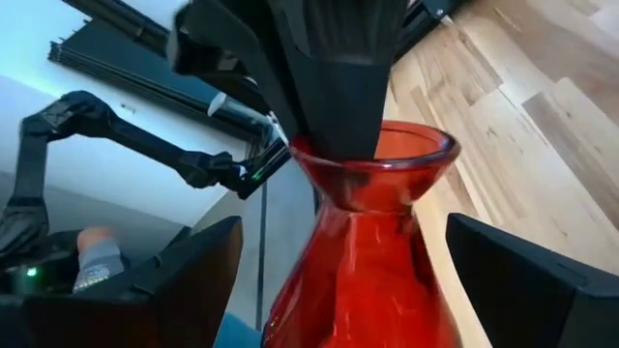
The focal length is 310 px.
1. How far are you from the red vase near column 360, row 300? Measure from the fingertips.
Close to 3.3 centimeters.
